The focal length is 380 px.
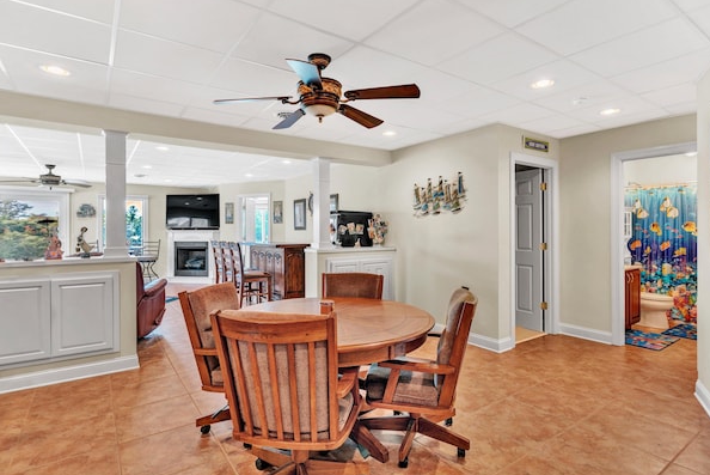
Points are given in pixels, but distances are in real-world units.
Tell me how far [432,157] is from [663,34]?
2.72 meters

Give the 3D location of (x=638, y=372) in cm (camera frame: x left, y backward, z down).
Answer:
(-253, -342, 121)

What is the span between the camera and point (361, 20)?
6.79 feet

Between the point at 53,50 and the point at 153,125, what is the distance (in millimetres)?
1296

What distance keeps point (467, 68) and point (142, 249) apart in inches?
349

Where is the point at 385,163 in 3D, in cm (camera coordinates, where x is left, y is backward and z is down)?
(-43, -544, -105)

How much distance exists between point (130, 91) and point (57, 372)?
7.95 ft

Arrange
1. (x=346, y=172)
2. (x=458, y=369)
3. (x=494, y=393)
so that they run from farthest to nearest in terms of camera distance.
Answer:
(x=346, y=172)
(x=494, y=393)
(x=458, y=369)

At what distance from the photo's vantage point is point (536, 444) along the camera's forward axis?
2275mm

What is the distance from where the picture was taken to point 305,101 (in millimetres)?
2262

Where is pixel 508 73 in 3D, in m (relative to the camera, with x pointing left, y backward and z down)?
(-1.10, -2.76, -1.18)

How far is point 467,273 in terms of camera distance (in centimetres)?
435

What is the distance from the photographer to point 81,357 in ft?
10.9

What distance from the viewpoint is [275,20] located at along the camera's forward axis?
2.06 metres

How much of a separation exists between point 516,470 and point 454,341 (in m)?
0.80

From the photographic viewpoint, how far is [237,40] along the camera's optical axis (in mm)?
2265

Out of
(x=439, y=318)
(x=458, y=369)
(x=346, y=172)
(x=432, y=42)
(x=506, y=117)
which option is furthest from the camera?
(x=346, y=172)

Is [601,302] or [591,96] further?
[601,302]

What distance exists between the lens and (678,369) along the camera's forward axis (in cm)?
348

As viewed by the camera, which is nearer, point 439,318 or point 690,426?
point 690,426

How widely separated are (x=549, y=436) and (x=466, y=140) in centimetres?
306

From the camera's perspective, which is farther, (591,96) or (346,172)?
(346,172)

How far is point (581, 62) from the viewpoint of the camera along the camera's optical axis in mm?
2581
